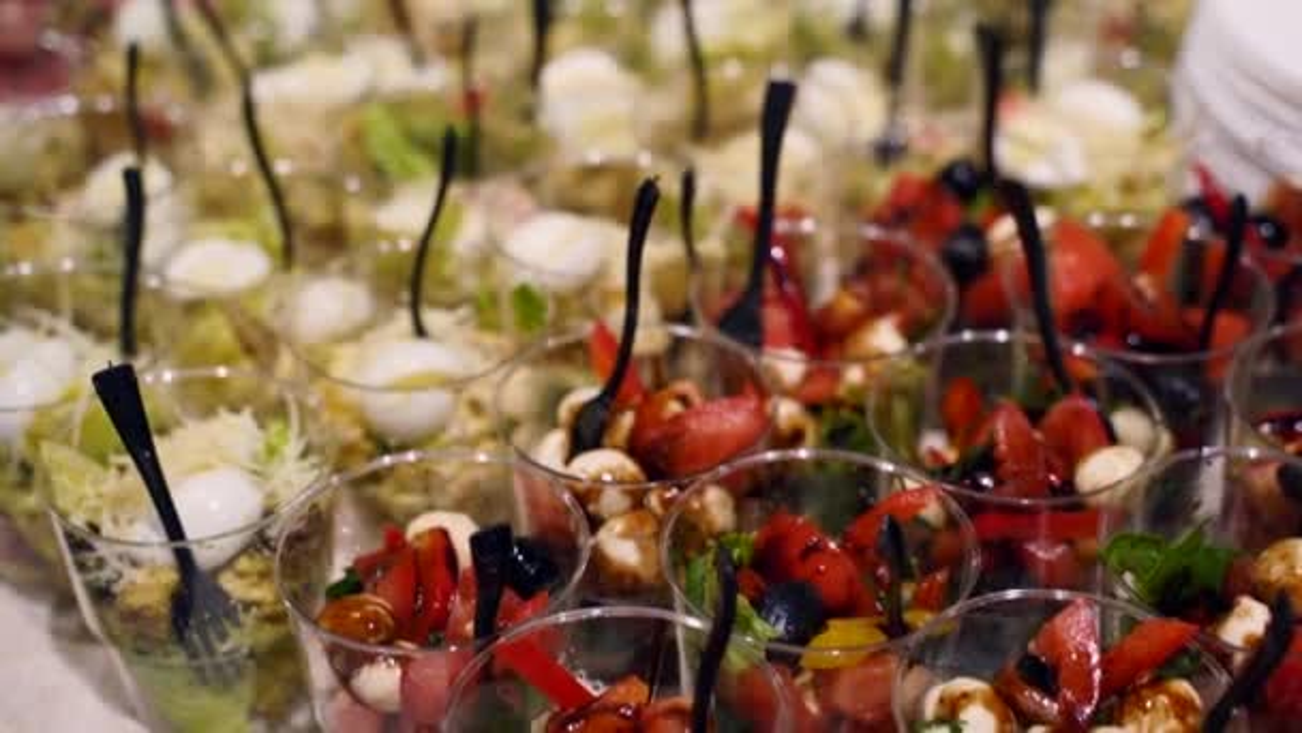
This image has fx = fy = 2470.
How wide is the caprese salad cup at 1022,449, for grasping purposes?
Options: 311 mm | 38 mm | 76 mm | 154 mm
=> 76 mm
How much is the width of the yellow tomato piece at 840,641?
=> 12 mm
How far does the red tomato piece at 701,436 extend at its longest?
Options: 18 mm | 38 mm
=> 38 mm
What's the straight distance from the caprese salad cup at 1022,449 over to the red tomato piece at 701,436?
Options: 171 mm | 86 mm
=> 86 mm
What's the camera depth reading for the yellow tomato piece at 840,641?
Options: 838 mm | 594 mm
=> 594 mm
